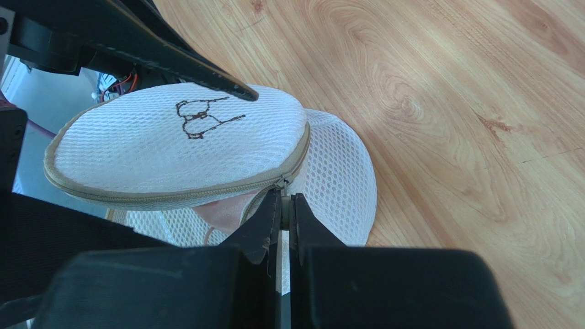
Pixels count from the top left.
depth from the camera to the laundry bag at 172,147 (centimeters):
15.4
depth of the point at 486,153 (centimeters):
21.9
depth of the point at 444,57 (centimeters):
23.5
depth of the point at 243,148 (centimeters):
15.4
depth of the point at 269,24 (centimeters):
31.9
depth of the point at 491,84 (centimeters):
21.8
